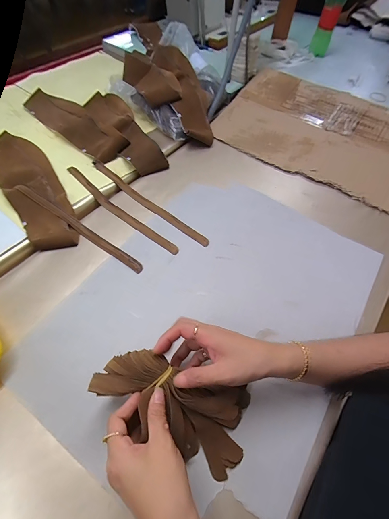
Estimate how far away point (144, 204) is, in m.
0.540
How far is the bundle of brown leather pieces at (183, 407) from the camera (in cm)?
31.5
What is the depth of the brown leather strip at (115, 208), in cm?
52.7
